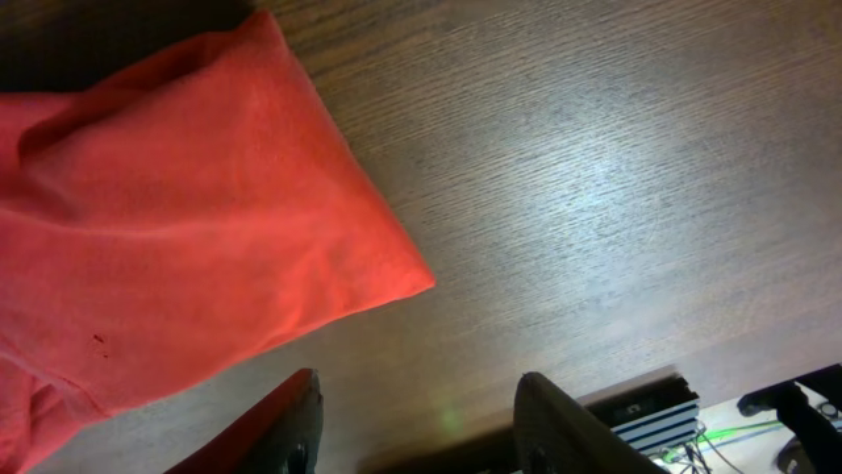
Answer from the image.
Sideways move to line up with the black ridged box near x=651, y=411, please. Answer: With respect to the gripper tips, the lateral displacement of the black ridged box near x=651, y=411 is 19.0 centimetres right.
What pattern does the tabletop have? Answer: The tabletop has a streaky wood grain pattern.
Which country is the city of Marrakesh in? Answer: Marrakesh is in Morocco.
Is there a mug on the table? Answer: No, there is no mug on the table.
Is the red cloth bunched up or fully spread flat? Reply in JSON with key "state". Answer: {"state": "bunched up"}
How far forward, along the gripper's axis, is the black ridged box near x=651, y=411 from the tips of the jaws? Answer: The gripper's remaining advance to be level with the black ridged box near x=651, y=411 is 18.4 centimetres.
